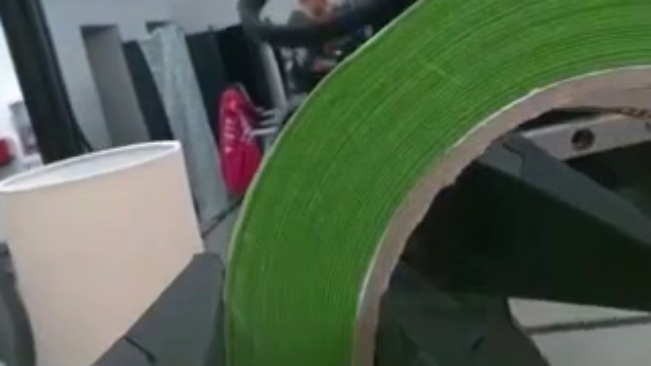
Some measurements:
- Compute the depth of the spot at pixel x=141, y=297 in camera coordinates.
- 49.2 centimeters
- I want to know how far the spot at pixel x=104, y=238 is from the spot at pixel x=47, y=43.
- 24.0 centimeters
- Quick check: how far is the spot at pixel x=279, y=230 from the spot at pixel x=332, y=165?
- 1.1 centimeters
- Which is at a greater distance from the camera, the spot at pixel x=332, y=165 or the spot at pixel x=47, y=43?
- the spot at pixel x=47, y=43
- I want to know how far the spot at pixel x=334, y=277 is from the camera.
- 9.1 centimeters
- Of the spot at pixel x=35, y=74 and the spot at pixel x=104, y=238, which one is farther from the camera?
- the spot at pixel x=35, y=74
- the depth at the spot at pixel x=279, y=230?
- 9.0 centimeters
- distance the spot at pixel x=334, y=277 and the spot at pixel x=141, y=297
- 43.2 centimeters
